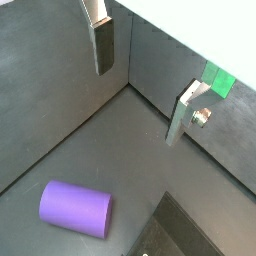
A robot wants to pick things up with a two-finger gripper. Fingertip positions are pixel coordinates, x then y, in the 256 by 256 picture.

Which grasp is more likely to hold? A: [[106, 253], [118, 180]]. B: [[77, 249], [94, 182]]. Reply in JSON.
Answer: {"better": "B", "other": "off_balance"}

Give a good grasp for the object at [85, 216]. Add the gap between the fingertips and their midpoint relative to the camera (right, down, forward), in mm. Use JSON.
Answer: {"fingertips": [[70, 241], [85, 183]], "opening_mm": 70, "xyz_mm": [-75, 99, 251]}

